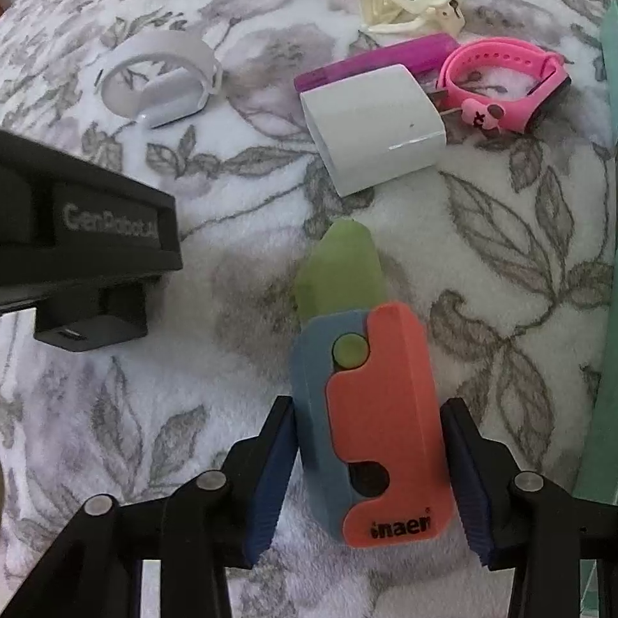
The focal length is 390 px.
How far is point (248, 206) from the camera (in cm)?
14.8
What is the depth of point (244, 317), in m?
0.136
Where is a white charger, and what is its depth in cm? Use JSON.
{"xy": [373, 138], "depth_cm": 12.5}
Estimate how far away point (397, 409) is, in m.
0.099
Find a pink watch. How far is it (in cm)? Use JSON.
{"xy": [506, 82], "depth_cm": 15.9}
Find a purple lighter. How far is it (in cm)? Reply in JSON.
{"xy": [378, 57], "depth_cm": 15.5}
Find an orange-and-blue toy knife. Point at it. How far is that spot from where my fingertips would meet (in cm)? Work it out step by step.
Where the fingertips would meet: pixel (368, 412), depth ≈ 12.9 cm
Orange-and-blue toy knife: pixel (373, 429), depth ≈ 9.7 cm
Forward = object depth - fingertip depth = 9.7 - 12.9 = -3.2 cm
Right of the fingertips ≈ 0.1 cm
Down from the fingertips ≈ -0.4 cm
Straight-line distance = √(forward² + right² + down²) = √((-3.2)² + 0.1² + (-0.4)²) = 3.2 cm
